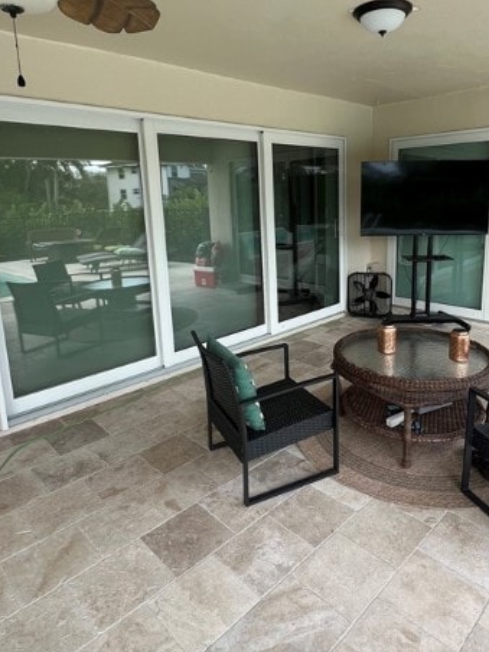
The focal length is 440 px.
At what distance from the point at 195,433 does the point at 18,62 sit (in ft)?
8.35

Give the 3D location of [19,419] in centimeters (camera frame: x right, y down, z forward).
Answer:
(-151, 60, 331)

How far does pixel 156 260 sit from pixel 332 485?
218cm

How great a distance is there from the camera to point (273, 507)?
2.34 metres

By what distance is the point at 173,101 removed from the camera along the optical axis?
3403mm

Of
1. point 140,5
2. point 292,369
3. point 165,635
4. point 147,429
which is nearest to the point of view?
point 140,5

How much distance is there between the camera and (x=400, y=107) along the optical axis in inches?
188

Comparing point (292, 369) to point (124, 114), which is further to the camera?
point (292, 369)

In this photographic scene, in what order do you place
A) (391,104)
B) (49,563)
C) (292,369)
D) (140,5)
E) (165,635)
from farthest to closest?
(391,104)
(292,369)
(49,563)
(165,635)
(140,5)

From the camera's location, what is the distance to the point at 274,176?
428cm

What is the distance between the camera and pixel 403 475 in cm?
246

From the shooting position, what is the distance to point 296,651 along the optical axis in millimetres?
1663

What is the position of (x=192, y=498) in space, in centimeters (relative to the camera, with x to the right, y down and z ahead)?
(-25, 87, 246)

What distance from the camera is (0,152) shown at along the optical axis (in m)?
2.87

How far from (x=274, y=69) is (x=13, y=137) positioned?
6.59 feet

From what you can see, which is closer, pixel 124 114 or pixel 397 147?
pixel 124 114

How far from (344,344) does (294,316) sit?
6.09 feet

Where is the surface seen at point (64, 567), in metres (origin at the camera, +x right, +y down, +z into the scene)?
(-0.75, 1.01, 2.13)

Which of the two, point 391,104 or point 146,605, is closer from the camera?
point 146,605

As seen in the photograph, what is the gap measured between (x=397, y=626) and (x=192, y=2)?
2915 mm

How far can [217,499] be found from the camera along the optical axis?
2437 mm

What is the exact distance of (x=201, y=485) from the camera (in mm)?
2561

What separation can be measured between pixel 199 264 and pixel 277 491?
2201mm
